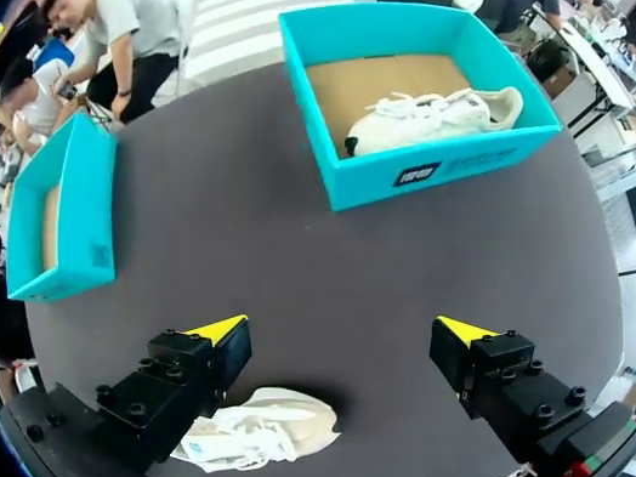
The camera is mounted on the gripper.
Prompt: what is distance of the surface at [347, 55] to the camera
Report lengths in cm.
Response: About 39.1 cm from the camera.

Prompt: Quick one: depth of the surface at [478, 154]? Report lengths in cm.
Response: Approximately 26.6 cm.

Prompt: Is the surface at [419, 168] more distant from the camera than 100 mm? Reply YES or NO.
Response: YES

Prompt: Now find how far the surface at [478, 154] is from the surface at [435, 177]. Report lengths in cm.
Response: Straight line: 7.1 cm.

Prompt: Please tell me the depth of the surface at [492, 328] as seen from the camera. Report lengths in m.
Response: 0.311 m.

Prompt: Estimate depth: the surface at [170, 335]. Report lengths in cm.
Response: 7.9 cm or so.

